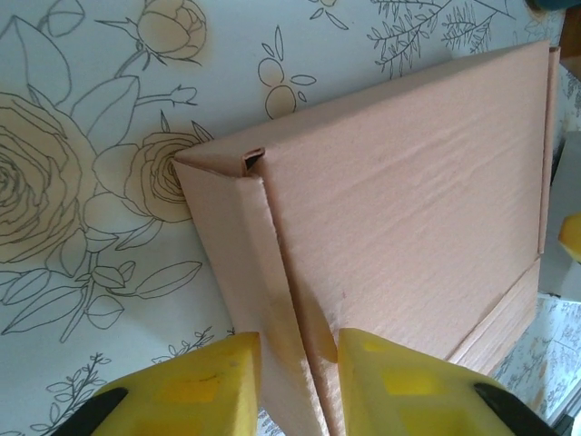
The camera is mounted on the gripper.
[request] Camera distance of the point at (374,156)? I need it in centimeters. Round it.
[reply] approximately 9 cm
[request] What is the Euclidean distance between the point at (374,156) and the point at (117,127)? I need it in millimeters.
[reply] approximately 66 mm
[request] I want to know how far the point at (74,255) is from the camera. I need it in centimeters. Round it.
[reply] approximately 9 cm
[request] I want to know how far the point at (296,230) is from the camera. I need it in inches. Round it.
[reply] approximately 3 in
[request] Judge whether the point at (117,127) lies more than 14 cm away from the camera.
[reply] no
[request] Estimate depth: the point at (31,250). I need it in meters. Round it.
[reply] approximately 0.08 m
